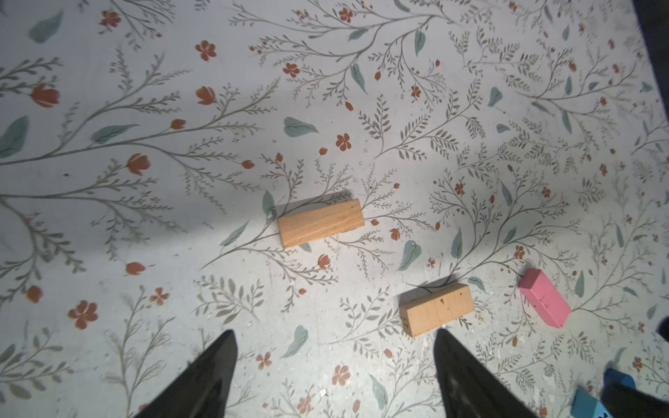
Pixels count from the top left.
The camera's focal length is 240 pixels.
The plain tan wooden bar near <317, 224> lies ahead of the gripper tips, along the gripper axis, by 11.5 centimetres.
The pink bar near <551, 307> sits 26.6 centimetres from the camera.
The side offset from the fingertips to the plain tan wooden bar near <317, 224> works out to 1.3 centimetres to the left.
